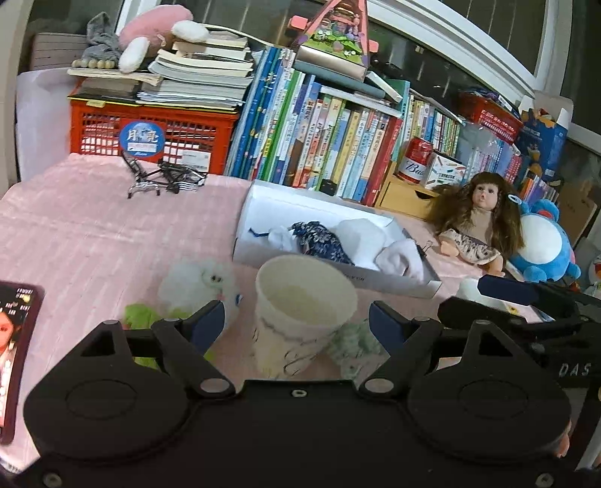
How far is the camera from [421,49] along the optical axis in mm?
672

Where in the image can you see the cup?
(304, 312)

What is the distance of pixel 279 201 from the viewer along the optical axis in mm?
528

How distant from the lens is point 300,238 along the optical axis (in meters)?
0.399

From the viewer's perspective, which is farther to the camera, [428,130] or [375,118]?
[428,130]

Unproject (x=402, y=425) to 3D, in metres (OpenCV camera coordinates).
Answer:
(0.021, 0.039, 0.045)

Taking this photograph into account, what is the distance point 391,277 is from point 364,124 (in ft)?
1.327

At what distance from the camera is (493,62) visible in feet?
2.060

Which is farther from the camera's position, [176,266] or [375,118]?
[375,118]

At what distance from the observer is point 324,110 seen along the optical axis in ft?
1.875

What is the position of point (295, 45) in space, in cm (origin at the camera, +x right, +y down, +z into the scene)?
(-0.8, -42.8, 52.6)

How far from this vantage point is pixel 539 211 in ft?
1.769

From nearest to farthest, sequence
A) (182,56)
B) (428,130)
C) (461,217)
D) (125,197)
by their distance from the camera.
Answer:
1. (125,197)
2. (182,56)
3. (461,217)
4. (428,130)

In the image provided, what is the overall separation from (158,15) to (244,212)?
43.7 centimetres

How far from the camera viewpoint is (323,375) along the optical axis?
0.767ft

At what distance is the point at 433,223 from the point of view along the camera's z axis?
70.4 cm

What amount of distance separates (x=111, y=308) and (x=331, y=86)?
571 mm

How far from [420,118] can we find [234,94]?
0.469 meters
